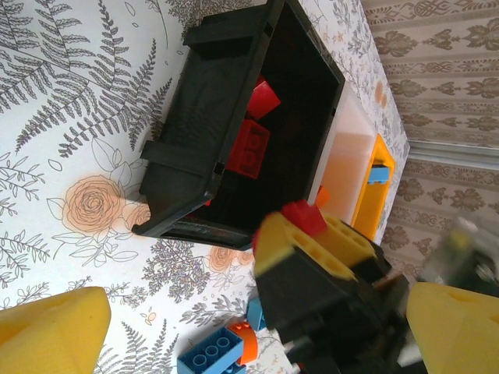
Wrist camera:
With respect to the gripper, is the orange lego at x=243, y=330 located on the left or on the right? Left, I think.
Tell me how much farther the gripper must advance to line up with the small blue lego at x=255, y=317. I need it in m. About 0.187 m.
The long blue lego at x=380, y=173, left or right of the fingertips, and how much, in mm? 180 mm right.
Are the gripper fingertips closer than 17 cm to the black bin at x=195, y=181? Yes.
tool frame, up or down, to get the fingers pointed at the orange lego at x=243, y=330 Move the gripper down.
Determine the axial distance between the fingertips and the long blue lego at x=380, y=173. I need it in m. It's 0.330 m.
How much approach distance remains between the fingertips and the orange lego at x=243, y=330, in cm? 17.1 cm from the fingertips.
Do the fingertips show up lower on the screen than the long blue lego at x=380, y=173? Yes.
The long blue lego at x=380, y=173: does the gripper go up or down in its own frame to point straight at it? Move the gripper down.
